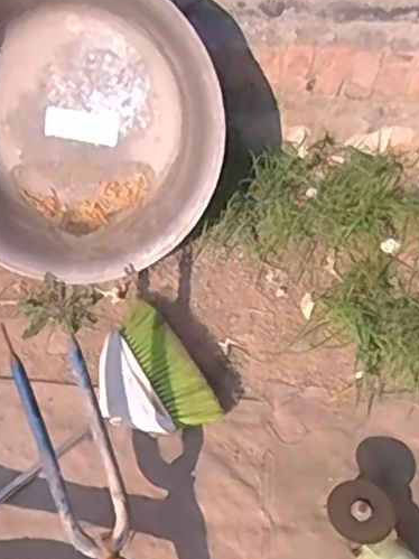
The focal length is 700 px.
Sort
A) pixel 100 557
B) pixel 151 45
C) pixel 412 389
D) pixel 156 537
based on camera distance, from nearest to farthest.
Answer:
pixel 100 557, pixel 156 537, pixel 412 389, pixel 151 45

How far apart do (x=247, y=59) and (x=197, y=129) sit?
0.689 ft

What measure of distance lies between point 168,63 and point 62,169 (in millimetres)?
314

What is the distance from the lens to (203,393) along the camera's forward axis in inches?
47.70

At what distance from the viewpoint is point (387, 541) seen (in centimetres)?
102.1

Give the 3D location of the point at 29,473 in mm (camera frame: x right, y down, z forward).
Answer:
(-306, 330, 1151)

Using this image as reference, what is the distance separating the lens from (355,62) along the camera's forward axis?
151.7 cm

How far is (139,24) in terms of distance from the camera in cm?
132.3

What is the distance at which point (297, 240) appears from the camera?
145.8cm

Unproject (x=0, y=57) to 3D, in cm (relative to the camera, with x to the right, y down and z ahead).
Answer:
(-41.0, -43.2, 139.4)

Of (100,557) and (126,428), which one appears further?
(126,428)

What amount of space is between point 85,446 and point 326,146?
0.795m

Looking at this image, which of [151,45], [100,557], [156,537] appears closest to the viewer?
[100,557]

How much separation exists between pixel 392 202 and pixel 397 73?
0.261 metres

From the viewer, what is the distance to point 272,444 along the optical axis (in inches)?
47.66

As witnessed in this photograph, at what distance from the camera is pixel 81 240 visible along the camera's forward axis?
1.459 metres

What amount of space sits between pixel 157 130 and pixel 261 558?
2.832 feet

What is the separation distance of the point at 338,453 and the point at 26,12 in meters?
0.993

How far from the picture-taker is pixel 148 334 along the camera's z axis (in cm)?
129.5

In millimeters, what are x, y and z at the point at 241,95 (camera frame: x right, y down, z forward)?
(66, -385, 1527)

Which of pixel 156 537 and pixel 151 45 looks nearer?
pixel 156 537

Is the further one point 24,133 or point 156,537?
point 24,133

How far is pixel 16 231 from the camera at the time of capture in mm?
1428
